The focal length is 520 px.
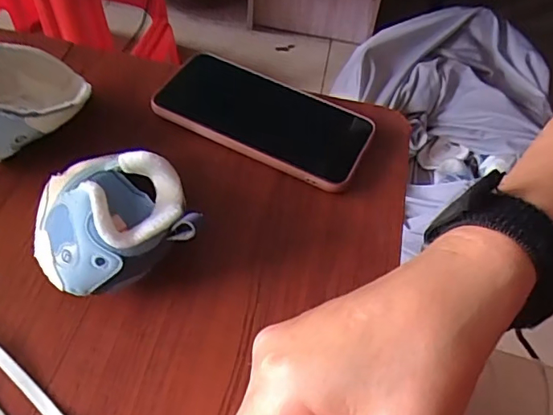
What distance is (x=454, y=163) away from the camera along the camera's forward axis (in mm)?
1005

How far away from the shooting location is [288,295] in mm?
324

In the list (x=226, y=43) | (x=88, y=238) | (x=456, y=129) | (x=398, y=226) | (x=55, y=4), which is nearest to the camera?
(x=88, y=238)

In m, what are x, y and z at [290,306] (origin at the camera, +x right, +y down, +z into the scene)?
(0.009, 0.061, 0.321)

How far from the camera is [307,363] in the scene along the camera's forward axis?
18.3 cm

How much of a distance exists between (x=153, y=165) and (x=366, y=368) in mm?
185

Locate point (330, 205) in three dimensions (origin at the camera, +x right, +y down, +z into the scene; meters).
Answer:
(0.038, -0.001, 0.368)

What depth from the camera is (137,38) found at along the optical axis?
1328 millimetres

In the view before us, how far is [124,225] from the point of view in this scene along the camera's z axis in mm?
321

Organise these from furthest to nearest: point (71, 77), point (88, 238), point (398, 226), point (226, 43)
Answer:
point (226, 43) > point (71, 77) > point (398, 226) > point (88, 238)

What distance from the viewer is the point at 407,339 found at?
179 millimetres

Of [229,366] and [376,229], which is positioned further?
[376,229]

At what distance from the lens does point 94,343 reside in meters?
0.295

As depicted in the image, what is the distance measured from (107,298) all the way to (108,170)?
8.1 cm

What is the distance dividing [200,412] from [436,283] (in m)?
0.157

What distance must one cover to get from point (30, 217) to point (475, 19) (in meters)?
1.008

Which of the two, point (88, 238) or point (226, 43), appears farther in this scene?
point (226, 43)

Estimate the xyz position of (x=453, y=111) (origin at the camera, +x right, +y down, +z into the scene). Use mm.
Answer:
(354, -192, 1049)

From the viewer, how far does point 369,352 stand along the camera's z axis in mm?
179

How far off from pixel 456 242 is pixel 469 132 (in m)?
0.906

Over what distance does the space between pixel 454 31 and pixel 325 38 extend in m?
0.390

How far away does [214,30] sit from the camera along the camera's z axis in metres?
1.360

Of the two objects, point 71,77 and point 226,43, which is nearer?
point 71,77
